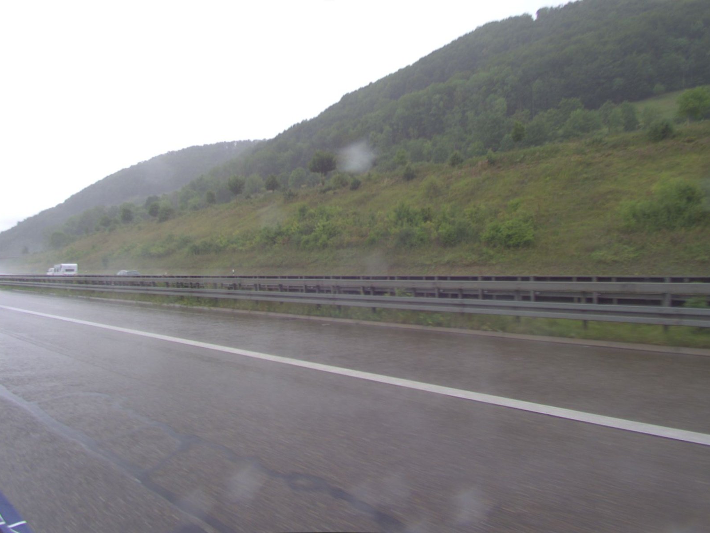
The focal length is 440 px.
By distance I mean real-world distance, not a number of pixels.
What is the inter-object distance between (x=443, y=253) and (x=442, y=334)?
1090 inches

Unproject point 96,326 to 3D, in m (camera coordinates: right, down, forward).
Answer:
(-7.42, 1.66, 12.35)

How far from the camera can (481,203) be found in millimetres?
45556

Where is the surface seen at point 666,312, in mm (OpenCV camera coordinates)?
(5497, 793, 8154)

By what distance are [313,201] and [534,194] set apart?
38415 millimetres

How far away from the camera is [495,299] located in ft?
39.2

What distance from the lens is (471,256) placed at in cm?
3563

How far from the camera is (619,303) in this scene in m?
10.2

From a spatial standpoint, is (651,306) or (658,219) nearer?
(651,306)

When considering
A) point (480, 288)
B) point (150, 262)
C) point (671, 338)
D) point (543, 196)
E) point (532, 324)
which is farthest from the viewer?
point (150, 262)

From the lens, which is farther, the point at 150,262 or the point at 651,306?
the point at 150,262

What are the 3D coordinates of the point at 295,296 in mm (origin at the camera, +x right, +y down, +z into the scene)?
(-1900, 929, 13958)

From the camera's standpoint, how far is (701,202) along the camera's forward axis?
30.7 meters

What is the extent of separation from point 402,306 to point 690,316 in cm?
576

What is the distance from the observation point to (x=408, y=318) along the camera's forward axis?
11.5 metres

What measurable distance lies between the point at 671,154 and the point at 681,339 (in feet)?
136

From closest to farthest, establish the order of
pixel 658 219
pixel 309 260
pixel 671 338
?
1. pixel 671 338
2. pixel 658 219
3. pixel 309 260

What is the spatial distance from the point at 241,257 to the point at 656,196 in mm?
45126

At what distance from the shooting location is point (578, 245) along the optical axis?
31.3 metres

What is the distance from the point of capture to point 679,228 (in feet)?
96.1

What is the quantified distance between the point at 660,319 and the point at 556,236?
2745 cm

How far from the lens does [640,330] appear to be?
27.8 feet

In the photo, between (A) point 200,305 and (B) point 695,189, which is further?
(B) point 695,189
